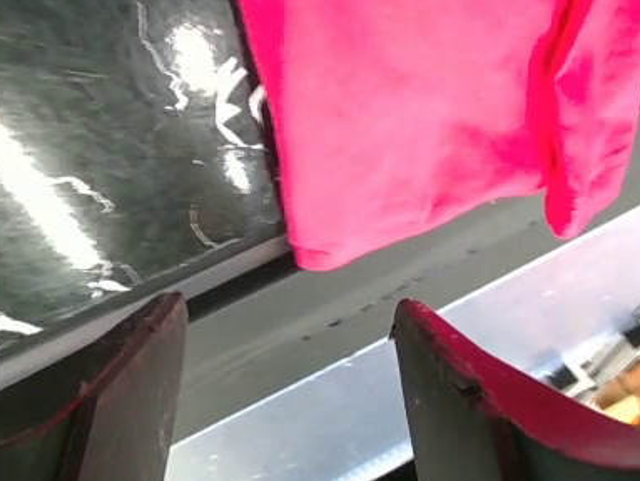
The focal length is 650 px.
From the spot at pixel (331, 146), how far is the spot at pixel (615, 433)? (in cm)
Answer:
about 14.7 centimetres
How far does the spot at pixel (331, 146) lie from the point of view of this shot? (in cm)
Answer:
about 20.4 centimetres
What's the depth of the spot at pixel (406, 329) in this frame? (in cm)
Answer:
about 13.1 centimetres
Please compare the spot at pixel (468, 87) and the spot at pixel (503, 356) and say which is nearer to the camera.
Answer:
the spot at pixel (468, 87)
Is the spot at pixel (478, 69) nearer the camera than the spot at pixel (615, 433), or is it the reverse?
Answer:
the spot at pixel (615, 433)
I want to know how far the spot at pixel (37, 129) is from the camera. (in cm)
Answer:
about 16.2 centimetres
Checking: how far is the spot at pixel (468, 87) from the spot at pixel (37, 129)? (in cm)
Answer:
about 13.8 centimetres
